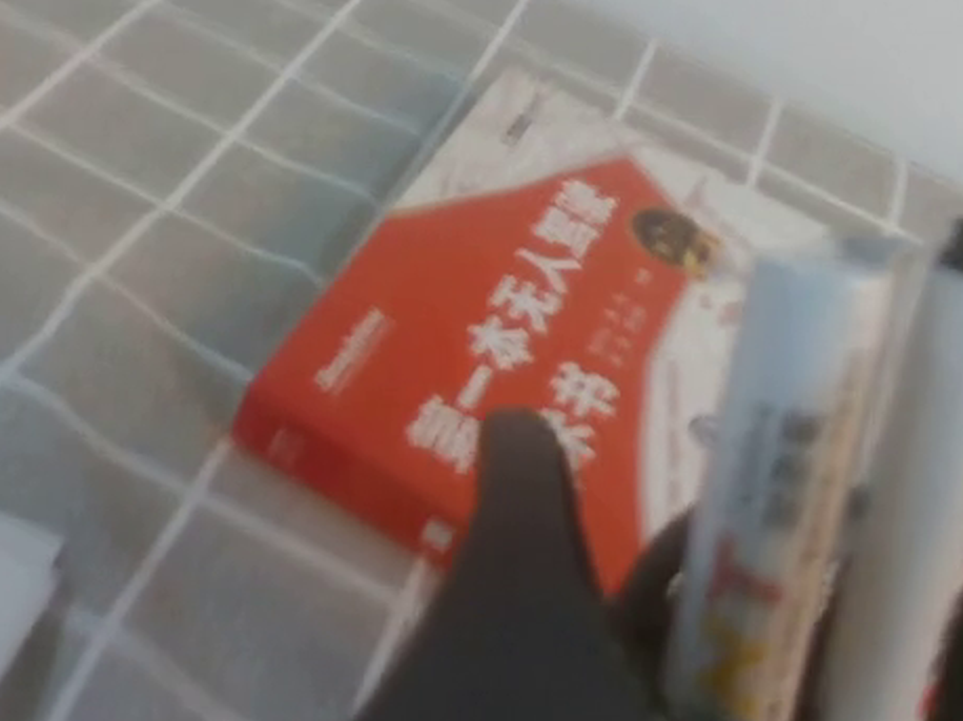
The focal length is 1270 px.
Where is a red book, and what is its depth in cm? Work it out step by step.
Location: (478, 318)
Edge pixels: (354, 254), (699, 426)
Size in the image = √((699 − 354)² + (426 − 254)²) = 385 px
Real size ≈ 9.1 cm
Depth = focal length × real size ÷ size in the image = 1270 × 9.1 ÷ 385 = 30.0 cm
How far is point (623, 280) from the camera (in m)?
0.332
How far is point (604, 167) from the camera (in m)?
0.369
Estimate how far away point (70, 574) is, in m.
0.238
